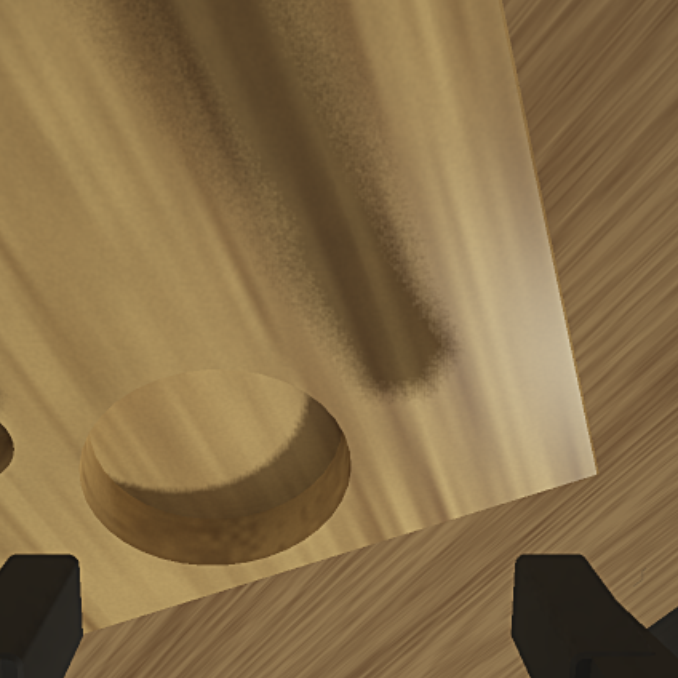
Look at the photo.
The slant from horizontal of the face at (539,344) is 0 degrees.
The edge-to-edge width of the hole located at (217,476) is 0.05 m.
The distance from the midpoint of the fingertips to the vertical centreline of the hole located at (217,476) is 0.01 m.
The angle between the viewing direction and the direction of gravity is 36 degrees.
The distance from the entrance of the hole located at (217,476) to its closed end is 0.01 m.
